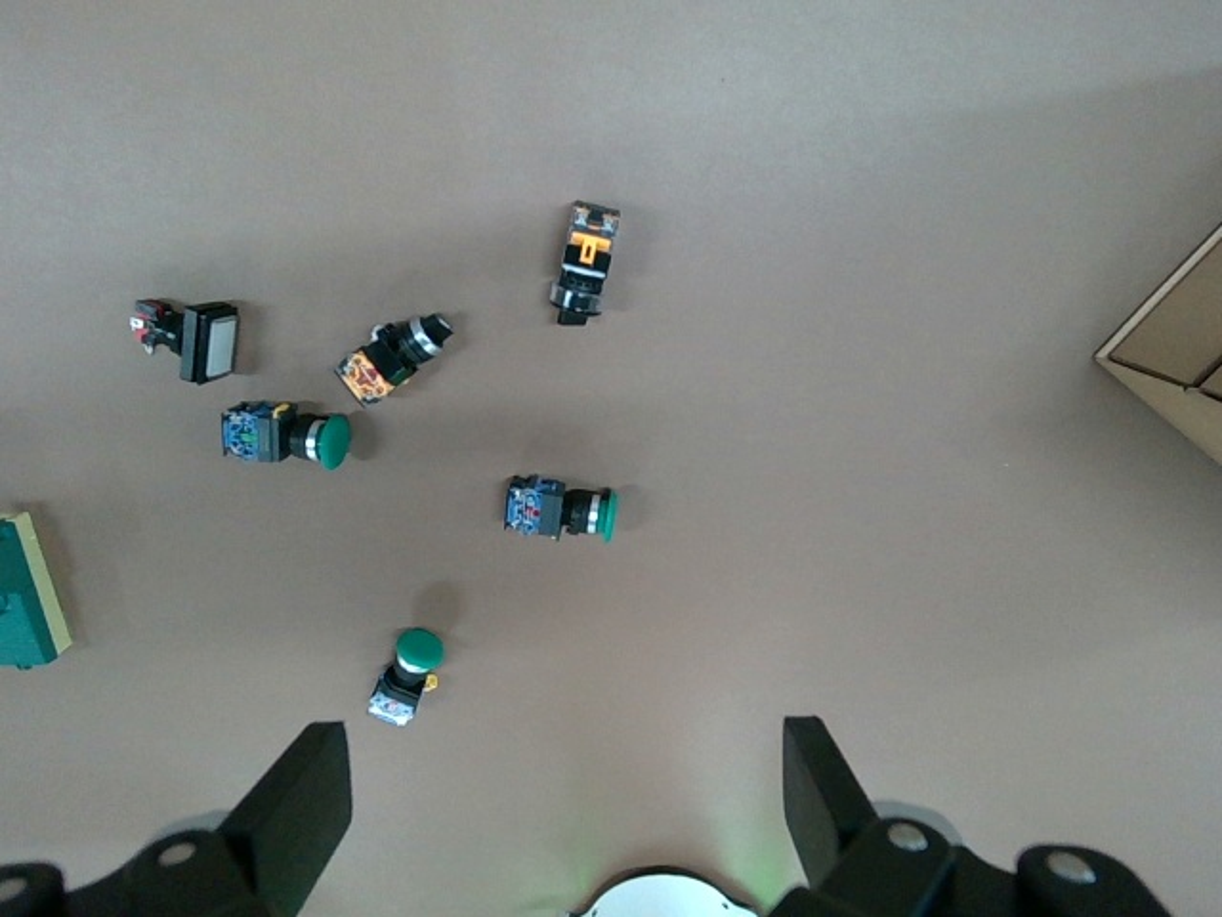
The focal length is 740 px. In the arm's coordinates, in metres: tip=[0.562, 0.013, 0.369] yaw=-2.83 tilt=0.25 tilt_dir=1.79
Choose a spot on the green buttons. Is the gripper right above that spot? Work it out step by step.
Green buttons: pixel (556, 511)
Going straight down, the gripper lands at: (605, 356)
Error right in the picture: about -0.036 m
Error up in the picture: about -0.105 m
Picture right, in the arm's axes = (cos(yaw), sin(yaw)) = (cos(-2.83), sin(-2.83)) = (-0.952, -0.307)
Picture up, in the arm's axes = (-sin(yaw), cos(yaw)) = (0.307, -0.952)
Move = error right * picture right + error up * picture up = -0.036 * (-0.952, -0.307) + (-0.105) * (0.307, -0.952) = (0.002, 0.111) m
Target = tip + move = (0.562, 0.013) + (0.002, 0.111) = (0.564, 0.124) m
Distance to move = sqrt(0.002^2 + 0.111^2) = 0.111 m
Lined up (within 0.02 m)? 0.111 >= 0.02, so no
